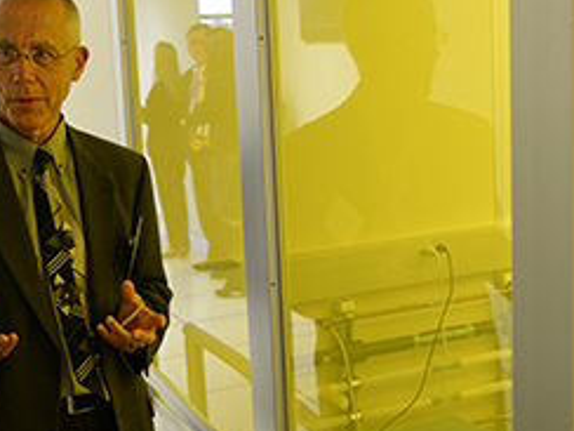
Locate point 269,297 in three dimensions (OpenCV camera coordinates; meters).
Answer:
(-0.04, 0.18, 2.25)

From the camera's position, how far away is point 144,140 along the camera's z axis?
10.3ft

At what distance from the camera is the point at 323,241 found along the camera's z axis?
205cm

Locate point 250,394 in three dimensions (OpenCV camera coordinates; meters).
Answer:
(-0.09, 0.43, 2.46)

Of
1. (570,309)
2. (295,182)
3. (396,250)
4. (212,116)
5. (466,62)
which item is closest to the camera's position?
(570,309)

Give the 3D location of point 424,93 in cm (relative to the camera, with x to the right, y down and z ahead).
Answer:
(22, -19, 163)

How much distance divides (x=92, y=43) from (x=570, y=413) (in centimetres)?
265

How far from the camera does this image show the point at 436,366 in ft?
5.50

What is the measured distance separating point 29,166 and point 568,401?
52.4 inches

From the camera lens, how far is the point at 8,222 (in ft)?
6.92

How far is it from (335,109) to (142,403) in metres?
0.79

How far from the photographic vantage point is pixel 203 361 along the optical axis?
9.34 ft

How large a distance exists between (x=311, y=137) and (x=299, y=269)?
0.29m

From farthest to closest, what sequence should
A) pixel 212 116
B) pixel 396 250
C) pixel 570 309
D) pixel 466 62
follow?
pixel 212 116 → pixel 396 250 → pixel 466 62 → pixel 570 309

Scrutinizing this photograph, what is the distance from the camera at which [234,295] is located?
8.39 feet

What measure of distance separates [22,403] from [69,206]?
0.43m

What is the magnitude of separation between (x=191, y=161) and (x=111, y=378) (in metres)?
0.79

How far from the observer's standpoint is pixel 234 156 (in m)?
2.51

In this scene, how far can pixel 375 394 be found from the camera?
1896 mm

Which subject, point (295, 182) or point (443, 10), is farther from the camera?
point (295, 182)

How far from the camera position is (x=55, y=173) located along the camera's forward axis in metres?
2.20

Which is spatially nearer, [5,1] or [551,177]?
[551,177]

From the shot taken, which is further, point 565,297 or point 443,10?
point 443,10
